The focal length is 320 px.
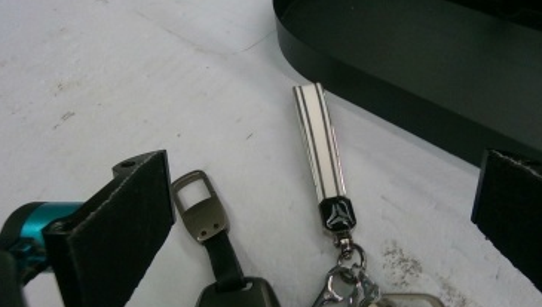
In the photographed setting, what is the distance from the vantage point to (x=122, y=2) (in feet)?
0.946

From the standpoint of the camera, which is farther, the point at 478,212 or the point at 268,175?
the point at 268,175

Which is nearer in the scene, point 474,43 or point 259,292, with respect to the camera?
point 259,292

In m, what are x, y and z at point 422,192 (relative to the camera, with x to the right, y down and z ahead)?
(0.079, 0.020, 0.163)

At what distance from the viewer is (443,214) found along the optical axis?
0.511 feet

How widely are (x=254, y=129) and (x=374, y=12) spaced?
0.141 meters

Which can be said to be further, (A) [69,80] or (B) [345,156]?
(A) [69,80]

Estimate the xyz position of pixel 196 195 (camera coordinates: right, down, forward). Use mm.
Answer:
(-40, 22, 177)

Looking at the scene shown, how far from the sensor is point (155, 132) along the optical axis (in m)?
0.205

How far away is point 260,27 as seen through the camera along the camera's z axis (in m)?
0.253

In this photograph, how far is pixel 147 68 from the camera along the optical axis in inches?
9.41

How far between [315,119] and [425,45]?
0.353 feet

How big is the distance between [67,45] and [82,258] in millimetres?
259

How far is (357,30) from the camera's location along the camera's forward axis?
9.36 inches

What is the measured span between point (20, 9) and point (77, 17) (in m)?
0.066

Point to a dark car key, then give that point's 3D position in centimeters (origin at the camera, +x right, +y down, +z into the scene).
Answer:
[226,284], at (-1.8, 5.4, 13.5)

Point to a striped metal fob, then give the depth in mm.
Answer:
(322, 153), 175 mm

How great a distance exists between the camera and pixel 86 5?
29.2 cm

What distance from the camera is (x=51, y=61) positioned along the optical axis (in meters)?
0.250
